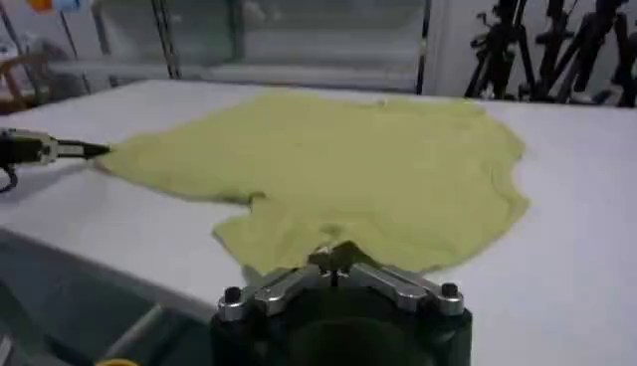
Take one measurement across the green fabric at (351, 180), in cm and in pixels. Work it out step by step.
Actual span ~ 41.0 cm
Edges: (142, 184), (510, 177)
Span in pixels = sqrt((510 - 142)**2 + (184 - 177)**2) = 368 px
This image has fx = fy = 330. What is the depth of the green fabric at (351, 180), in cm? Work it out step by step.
Distance = focal length * actual span / span in pixels = 330 * 41.0 / 368 = 36.8 cm
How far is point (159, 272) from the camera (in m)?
0.255
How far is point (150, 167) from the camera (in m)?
0.416
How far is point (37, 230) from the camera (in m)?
0.311
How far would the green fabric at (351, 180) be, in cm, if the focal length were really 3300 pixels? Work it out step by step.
Distance = focal length * actual span / span in pixels = 3300 * 41.0 / 368 = 367.7 cm
